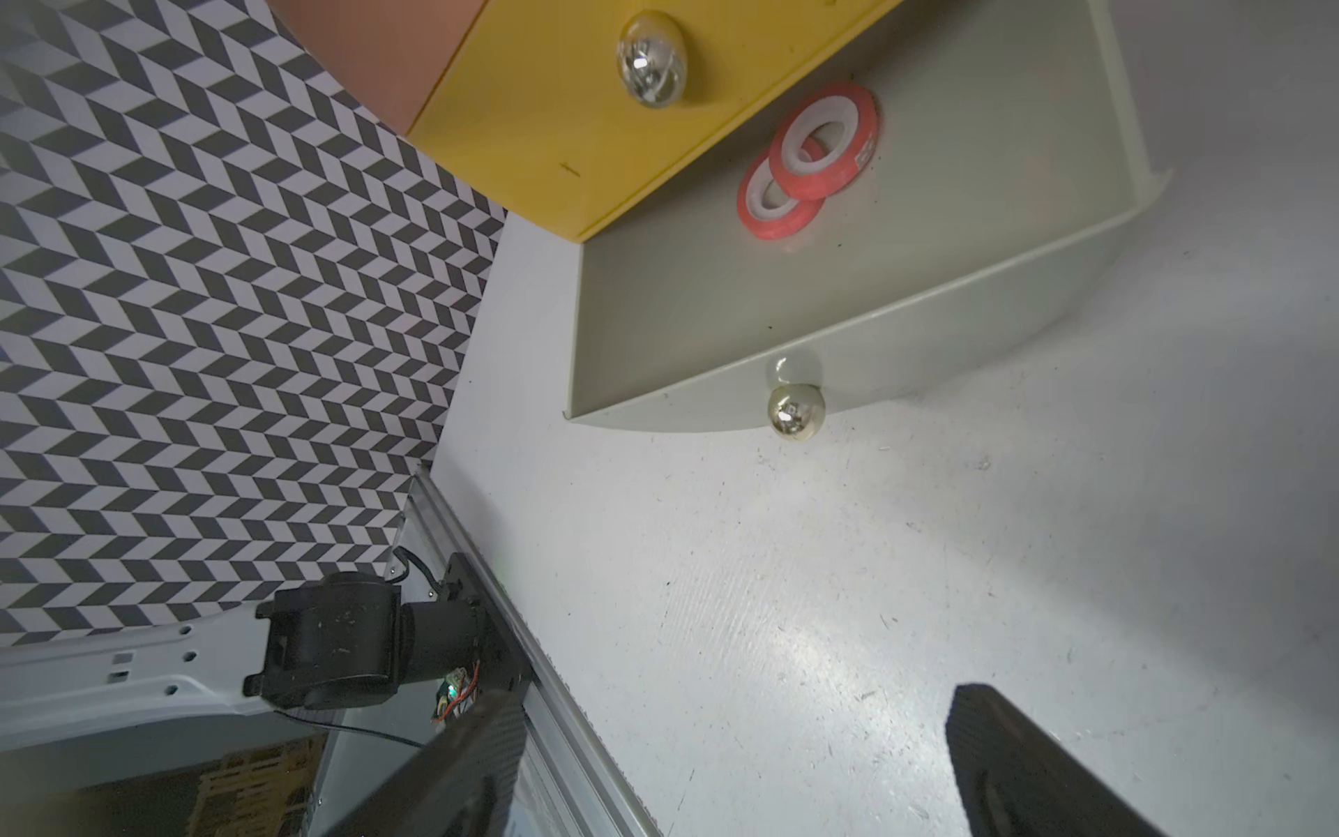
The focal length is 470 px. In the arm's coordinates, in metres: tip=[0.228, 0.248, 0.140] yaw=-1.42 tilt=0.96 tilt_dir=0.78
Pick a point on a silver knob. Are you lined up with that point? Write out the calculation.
Silver knob: at (653, 54)
Spot straight below the gripper: (917, 639)
Offset right in the picture ≈ -0.012 m
Offset up in the picture ≈ 0.155 m
Picture right, in the arm's axes = (cos(yaw), sin(yaw)) = (cos(-1.42), sin(-1.42)) = (0.150, -0.989)
Picture up, in the arm's axes = (-sin(yaw), cos(yaw)) = (0.989, 0.150)
Move = offset right × picture right + offset up × picture up = -0.012 × (0.150, -0.989) + 0.155 × (0.989, 0.150) = (0.151, 0.035) m
Goal = tip + move = (0.228, 0.248) + (0.151, 0.035) = (0.379, 0.283) m
Distance to move = √(0.151² + 0.035²) = 0.155 m
Lined up (within 0.02 m)? 0.155 ≥ 0.02, so no
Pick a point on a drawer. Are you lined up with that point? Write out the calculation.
Drawer: at (973, 158)
Spot straight below the gripper: (917, 639)
Offset right in the picture ≈ 0.048 m
Offset up in the picture ≈ 0.164 m
Picture right, in the arm's axes = (cos(yaw), sin(yaw)) = (cos(-1.42), sin(-1.42)) = (0.150, -0.989)
Picture up, in the arm's axes = (-sin(yaw), cos(yaw)) = (0.989, 0.150)
Move = offset right × picture right + offset up × picture up = 0.048 × (0.150, -0.989) + 0.164 × (0.989, 0.150) = (0.169, -0.023) m
Goal = tip + move = (0.228, 0.248) + (0.169, -0.023) = (0.397, 0.225) m
Distance to move = √(0.169² + (-0.023)²) = 0.171 m
Lined up (within 0.02 m)? 0.171 ≥ 0.02, so no
